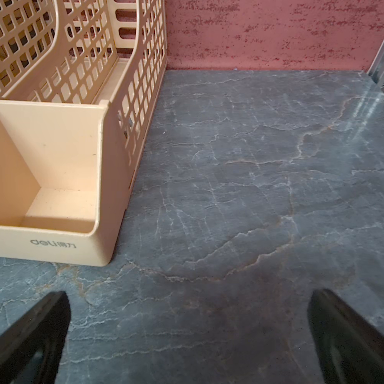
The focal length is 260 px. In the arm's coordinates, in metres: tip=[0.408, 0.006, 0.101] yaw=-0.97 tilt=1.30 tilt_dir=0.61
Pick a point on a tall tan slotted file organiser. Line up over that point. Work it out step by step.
Tall tan slotted file organiser: at (21, 156)
Spot straight below the gripper: (190, 370)
Error right in the image ≈ -0.131 m
Error up in the image ≈ 0.114 m
Image right, in the arm's axes = (cos(yaw), sin(yaw)) = (cos(-0.97), sin(-0.97)) = (0.565, -0.825)
Image up, in the arm's axes = (-sin(yaw), cos(yaw)) = (0.825, 0.565)
Move = error right × image right + error up × image up = -0.131 × (0.565, -0.825) + 0.114 × (0.825, 0.565) = (0.020, 0.172) m
New position = tip + move = (0.408, 0.006) + (0.020, 0.172) = (0.428, 0.178) m
Length of the move = √(0.020² + 0.172²) = 0.173 m
Already lined up (within 0.02 m)? 0.173 ≥ 0.02, so no
